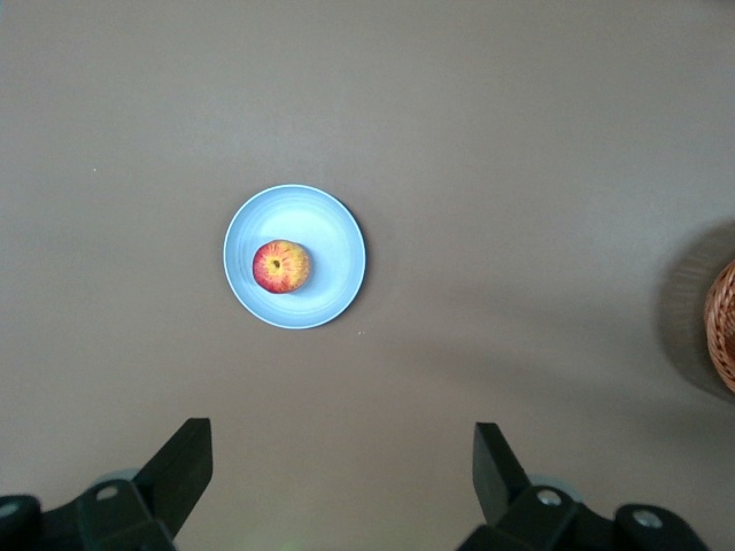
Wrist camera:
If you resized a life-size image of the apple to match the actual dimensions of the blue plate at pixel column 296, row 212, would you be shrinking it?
no

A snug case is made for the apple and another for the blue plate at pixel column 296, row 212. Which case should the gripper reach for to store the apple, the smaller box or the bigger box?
the smaller box

